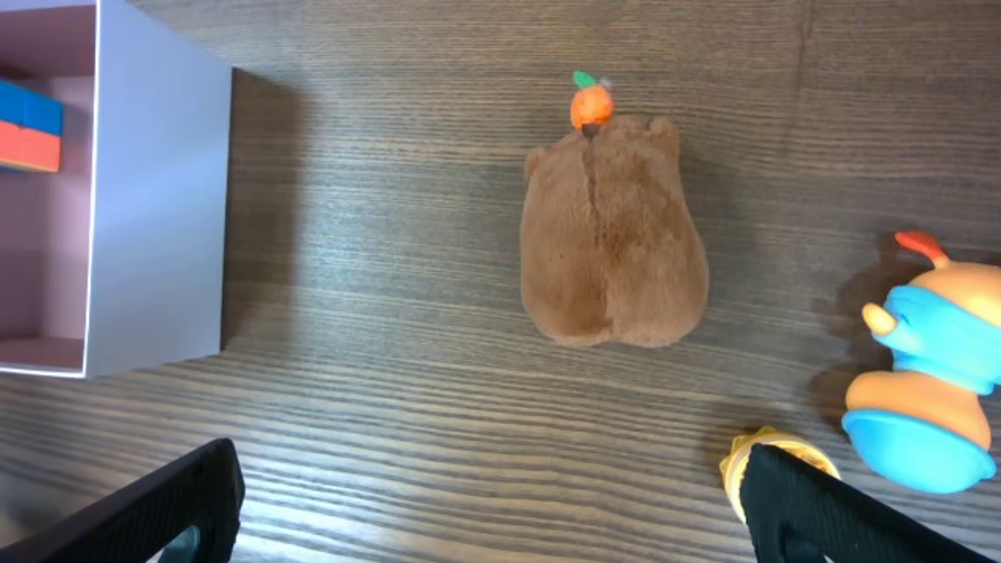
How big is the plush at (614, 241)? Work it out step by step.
Actual span: about 10.3 cm
Opposite edges: (614, 118), (614, 340)
Span in pixels = 340 - 118 = 222 px
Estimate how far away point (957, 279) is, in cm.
22.1
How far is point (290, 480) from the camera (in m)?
0.321
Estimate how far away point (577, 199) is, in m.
0.206
